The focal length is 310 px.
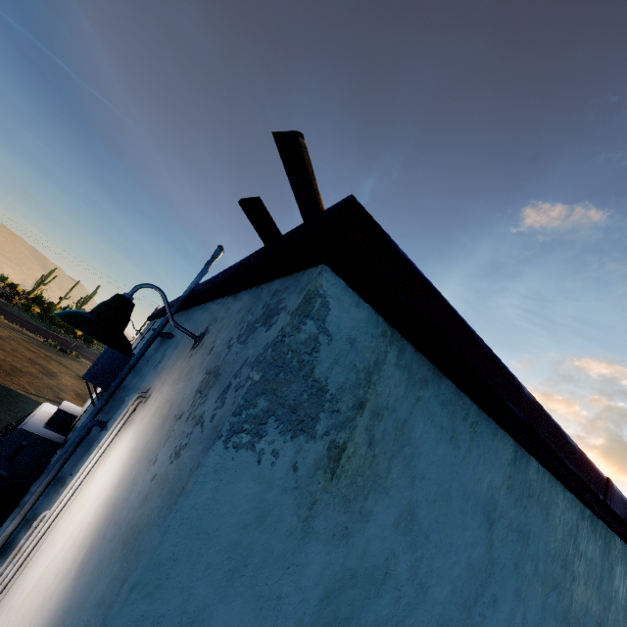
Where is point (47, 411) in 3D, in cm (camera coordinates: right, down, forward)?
(-507, 188, 597)

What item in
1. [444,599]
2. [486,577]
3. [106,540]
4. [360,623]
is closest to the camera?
[106,540]

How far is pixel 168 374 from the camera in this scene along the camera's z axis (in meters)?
2.17

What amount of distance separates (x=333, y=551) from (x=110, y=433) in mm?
1852

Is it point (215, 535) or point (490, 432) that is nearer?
point (215, 535)

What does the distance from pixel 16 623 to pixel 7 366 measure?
17598 mm

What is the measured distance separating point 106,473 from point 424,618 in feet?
5.86

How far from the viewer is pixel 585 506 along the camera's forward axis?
7.86 feet

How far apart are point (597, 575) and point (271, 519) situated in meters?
3.04

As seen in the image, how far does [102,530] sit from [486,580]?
6.30 feet

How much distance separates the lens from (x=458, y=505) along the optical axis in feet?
5.25

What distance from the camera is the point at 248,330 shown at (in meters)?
1.43

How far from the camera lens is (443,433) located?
1566 mm

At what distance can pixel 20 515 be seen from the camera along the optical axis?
262cm

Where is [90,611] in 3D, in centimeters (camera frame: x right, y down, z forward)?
(-65, 87, 91)

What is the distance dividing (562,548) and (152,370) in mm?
3434

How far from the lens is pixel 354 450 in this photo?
1271 mm

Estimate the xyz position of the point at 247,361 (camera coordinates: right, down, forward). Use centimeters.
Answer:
(-25, 18, 121)

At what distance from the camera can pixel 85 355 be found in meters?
29.0

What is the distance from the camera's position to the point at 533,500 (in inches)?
78.5

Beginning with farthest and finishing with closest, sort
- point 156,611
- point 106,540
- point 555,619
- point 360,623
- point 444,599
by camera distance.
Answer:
point 555,619 > point 444,599 > point 360,623 > point 106,540 > point 156,611

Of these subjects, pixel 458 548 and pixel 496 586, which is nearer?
pixel 458 548
